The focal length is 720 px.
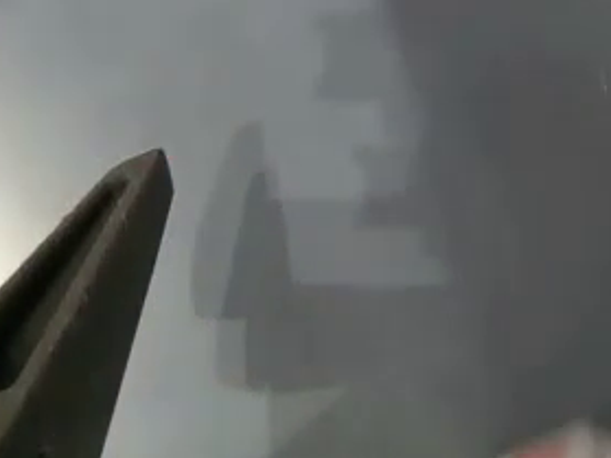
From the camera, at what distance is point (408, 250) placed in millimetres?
220

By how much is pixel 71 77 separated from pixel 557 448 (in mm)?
180

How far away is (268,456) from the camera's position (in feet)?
0.688

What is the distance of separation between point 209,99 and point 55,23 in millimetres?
44

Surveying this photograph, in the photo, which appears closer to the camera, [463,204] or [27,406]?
[27,406]

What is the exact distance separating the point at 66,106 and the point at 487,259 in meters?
0.132

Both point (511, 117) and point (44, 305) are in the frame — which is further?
point (511, 117)

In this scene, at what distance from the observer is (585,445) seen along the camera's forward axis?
0.709 feet

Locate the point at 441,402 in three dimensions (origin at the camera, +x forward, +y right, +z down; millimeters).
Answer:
(222, 43, 54)

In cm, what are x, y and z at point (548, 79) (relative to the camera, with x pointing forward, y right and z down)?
(22.8, 8.1, -5.0)

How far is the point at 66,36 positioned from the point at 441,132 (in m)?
0.111

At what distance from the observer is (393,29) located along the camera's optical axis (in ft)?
0.720

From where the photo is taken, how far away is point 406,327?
0.220m

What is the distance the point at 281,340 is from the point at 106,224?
0.366ft

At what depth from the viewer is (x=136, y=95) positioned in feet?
0.665

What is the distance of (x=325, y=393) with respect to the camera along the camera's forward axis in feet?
0.701

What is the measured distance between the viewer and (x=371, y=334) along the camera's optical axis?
8.55 inches

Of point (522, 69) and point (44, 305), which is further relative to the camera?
point (522, 69)

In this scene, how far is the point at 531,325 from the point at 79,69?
15.6 centimetres

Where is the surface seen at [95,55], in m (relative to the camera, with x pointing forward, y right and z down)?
(0.200, -0.056, -0.047)

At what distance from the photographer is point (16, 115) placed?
0.196 metres
